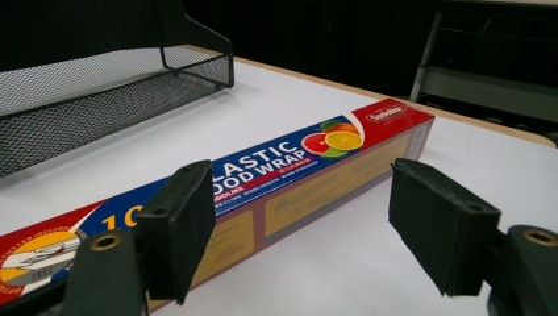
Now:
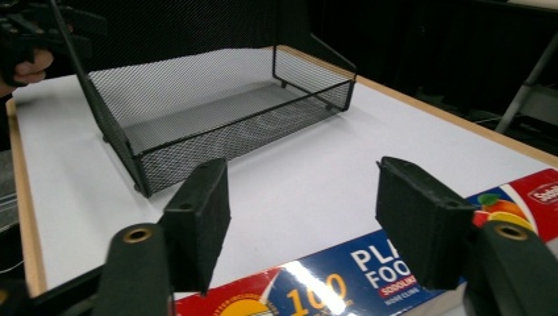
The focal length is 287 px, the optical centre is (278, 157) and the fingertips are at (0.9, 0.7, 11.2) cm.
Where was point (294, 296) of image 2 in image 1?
[109, 221]
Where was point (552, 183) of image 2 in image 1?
[388, 107]
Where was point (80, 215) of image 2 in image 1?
out of view
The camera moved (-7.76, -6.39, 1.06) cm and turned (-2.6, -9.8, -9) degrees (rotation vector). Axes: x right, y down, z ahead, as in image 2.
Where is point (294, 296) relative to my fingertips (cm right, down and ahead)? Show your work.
Match in image 1: (109, 221)
Lens distortion: small
Without the rotation = (109, 221) rotated by (2.6, 9.8, 9) degrees = (164, 182)
Disparity in x = 164 − 294 = -130 px
Pixels from centre = 164 − 278 = -114 px
Depth = (focal length × move right − pixels from centre × move ahead) / disparity = (287 × (-7.76) − (-114) × 1.06) / (-130) = (-2227.12 − (-120.84)) / (-130) = -2106.28 / (-130) = 16.2 cm
Right of the camera = (x − centre x) × depth / focal length = (294 − 278) × 16.2 / 287 = 0.9 cm
Down from the camera = (y − centre y) × depth / focal length = (296 − 157) × 16.2 / 287 = 7.8 cm
Offset = (right, down, depth) − fingertips = (0.9, 7.8, 16.2) − (0.9, 0.7, 11.2) = (0.0, 7.1, 5.0) cm
Is that point where the fingertips would close? no
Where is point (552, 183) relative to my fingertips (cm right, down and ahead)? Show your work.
Match in image 1: (388, 107)
Lens distortion: small
Without the rotation = (388, 107) rotated by (2.6, 9.8, 9) degrees = (458, 112)
Disparity in x = 458 − 552 = -94 px
Pixels from centre = 458 − 278 = 180 px
Depth = (focal length × move right − pixels from centre × move ahead) / disparity = (287 × (-7.76) − 180 × 1.06) / (-94) = (-2227.12 − 190.8) / (-94) = -2417.92 / (-94) = 25.7 cm
Right of the camera ≈ 24.7 cm
Down from the camera ≈ 2.3 cm
Offset = (right, down, depth) − fingertips = (24.7, 2.3, 25.7) − (0.9, 0.7, 11.2) = (23.8, 1.6, 14.5) cm
Is that point where the fingertips would close? no
